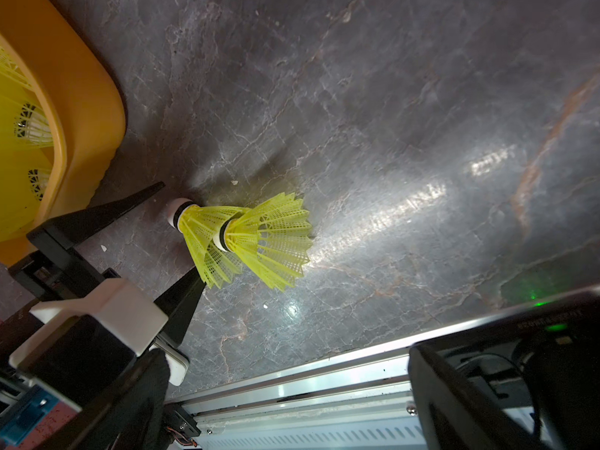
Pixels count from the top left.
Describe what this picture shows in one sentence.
A gripper with black fingers is reaching toward two yellow shuttlecocks on a grey marbled surface, beside a yellow-orange container with more shuttlecocks inside.
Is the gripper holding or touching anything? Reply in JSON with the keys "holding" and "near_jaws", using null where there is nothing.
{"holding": null, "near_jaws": "yellow shuttlecocks"}
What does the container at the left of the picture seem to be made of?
It seems to be made of plastic.
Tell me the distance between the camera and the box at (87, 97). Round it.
0.17 metres.
